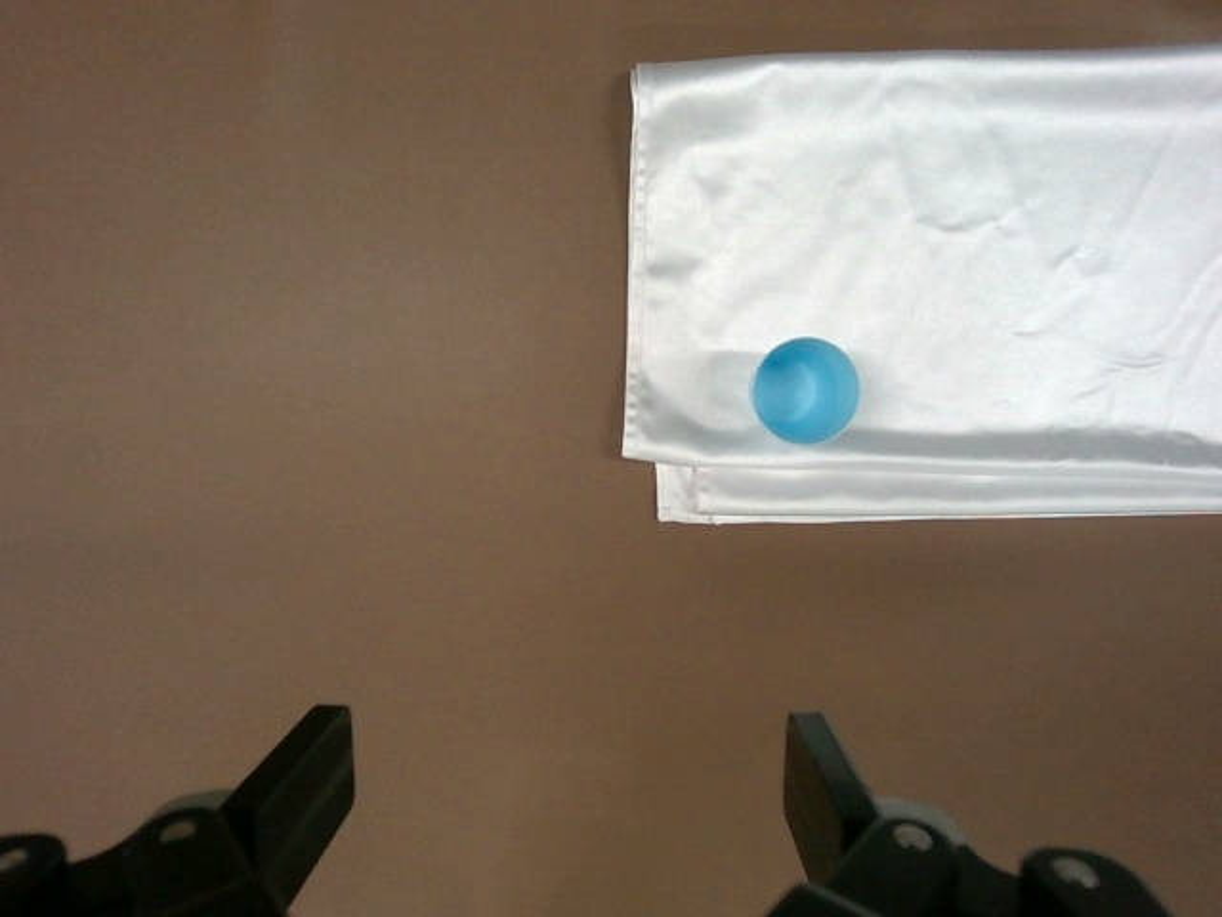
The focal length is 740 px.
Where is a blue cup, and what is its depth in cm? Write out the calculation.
Position in the image: (804, 390)
Opposite edges: (753, 391), (858, 391)
Span in pixels = 858 - 753 = 105 px
Actual span: about 7.2 cm
Depth = focal length * actual span / span in pixels = 740 * 7.2 / 105 = 50.7 cm
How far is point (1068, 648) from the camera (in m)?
0.62
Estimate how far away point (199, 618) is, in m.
0.63
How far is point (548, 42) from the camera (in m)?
0.58
